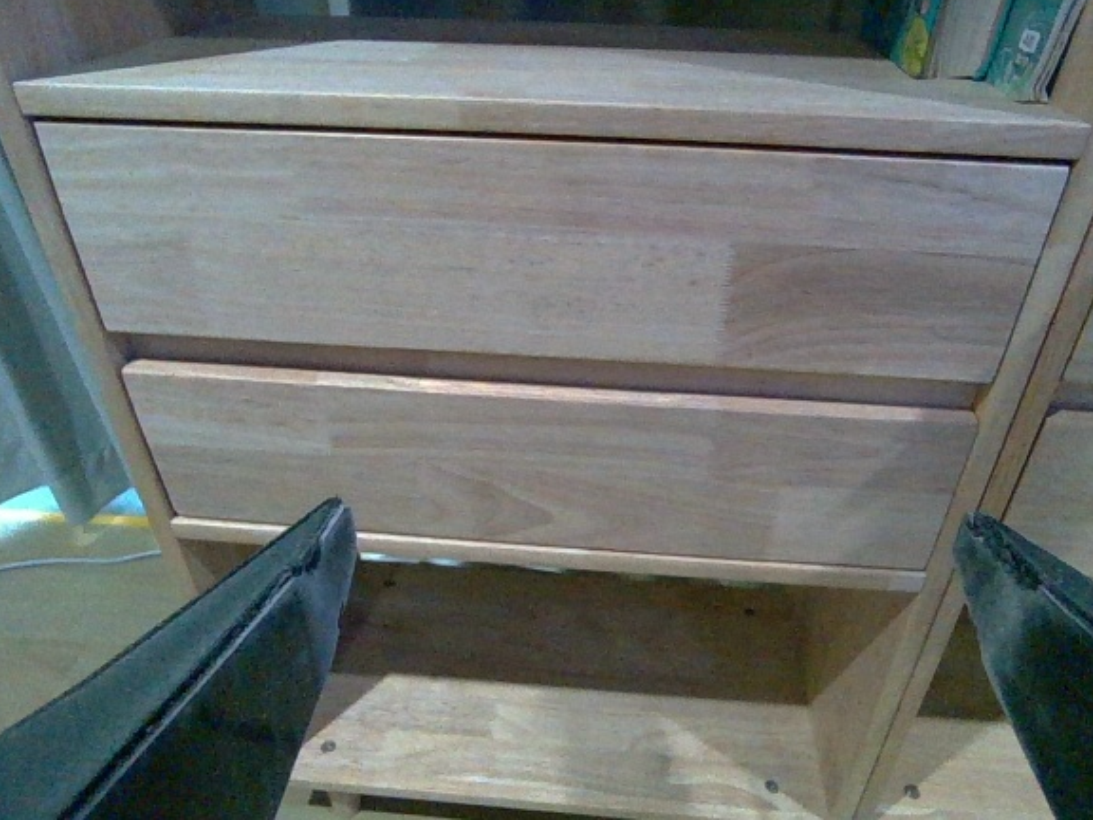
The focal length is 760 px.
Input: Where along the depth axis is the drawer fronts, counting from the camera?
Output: Roughly 0.421 meters.
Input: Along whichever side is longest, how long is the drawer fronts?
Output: Roughly 0.551 meters.
